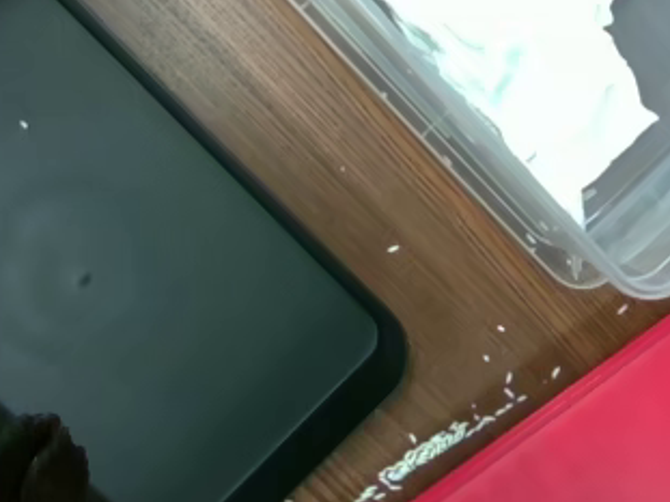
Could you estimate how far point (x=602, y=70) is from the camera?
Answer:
31.9 centimeters
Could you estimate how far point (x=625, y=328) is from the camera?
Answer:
35.2 centimeters
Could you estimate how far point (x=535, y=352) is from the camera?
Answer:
35.3 centimeters
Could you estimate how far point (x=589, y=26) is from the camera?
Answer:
32.1 centimeters
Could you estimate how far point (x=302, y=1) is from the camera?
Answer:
33.3 centimeters
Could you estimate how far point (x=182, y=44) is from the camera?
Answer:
33.4 centimeters
